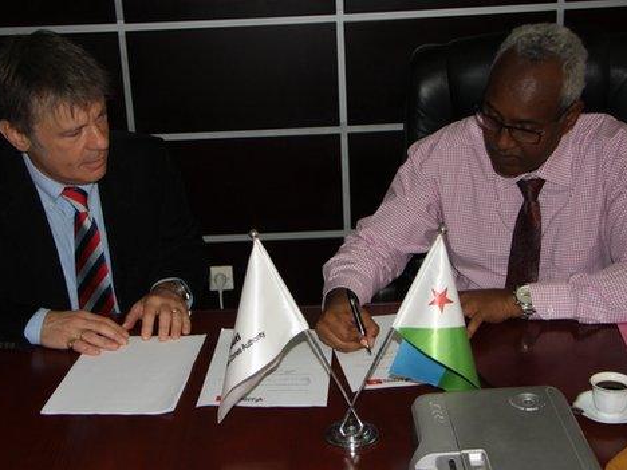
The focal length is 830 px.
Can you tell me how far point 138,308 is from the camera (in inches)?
69.3

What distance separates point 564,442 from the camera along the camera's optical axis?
45.5 inches

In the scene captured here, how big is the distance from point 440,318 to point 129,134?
1188 millimetres

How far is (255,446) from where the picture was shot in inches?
51.4

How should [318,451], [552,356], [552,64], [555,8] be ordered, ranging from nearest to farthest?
[318,451]
[552,356]
[552,64]
[555,8]

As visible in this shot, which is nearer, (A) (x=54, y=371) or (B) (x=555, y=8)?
(A) (x=54, y=371)

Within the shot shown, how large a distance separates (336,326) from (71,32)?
203 cm

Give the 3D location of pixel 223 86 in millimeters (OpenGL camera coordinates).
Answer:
(-349, 573, -3205)

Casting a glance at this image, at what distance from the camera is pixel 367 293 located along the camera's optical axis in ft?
6.22

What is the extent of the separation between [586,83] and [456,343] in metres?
1.02

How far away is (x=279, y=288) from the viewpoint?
1360mm

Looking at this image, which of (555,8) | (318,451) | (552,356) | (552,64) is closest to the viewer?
(318,451)

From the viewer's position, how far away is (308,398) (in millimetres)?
1432

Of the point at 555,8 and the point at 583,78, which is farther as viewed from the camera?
the point at 555,8

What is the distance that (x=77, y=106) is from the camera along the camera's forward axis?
1.82 m

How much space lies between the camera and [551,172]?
78.5 inches

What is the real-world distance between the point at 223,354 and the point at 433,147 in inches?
32.2

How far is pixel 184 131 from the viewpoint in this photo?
3.26 metres

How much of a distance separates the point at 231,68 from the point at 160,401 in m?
1.97

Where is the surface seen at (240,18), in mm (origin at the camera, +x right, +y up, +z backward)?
(-274, 814, -3119)

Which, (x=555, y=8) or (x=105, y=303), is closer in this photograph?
(x=105, y=303)

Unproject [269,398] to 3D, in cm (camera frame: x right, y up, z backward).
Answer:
(-8, -28, -144)

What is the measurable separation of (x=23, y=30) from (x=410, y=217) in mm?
1846
